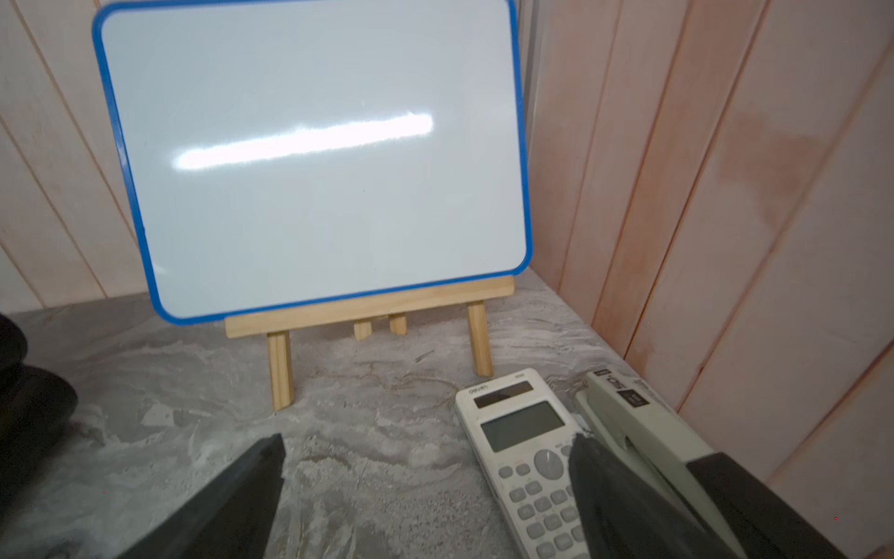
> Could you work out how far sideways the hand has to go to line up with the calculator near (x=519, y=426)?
Just about 68 mm to the right.
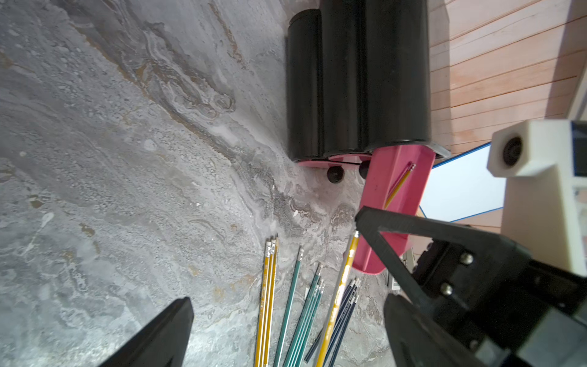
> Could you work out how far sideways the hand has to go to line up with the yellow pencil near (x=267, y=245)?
Just about 28 mm to the left.
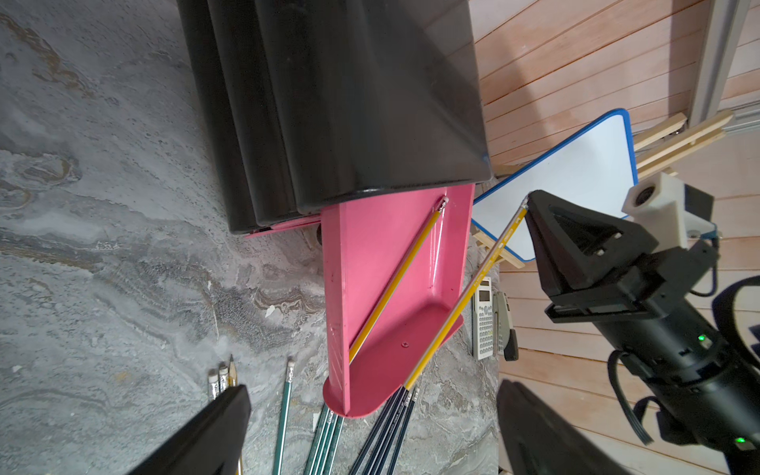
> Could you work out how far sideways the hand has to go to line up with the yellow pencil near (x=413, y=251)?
Just about 38 mm to the right.
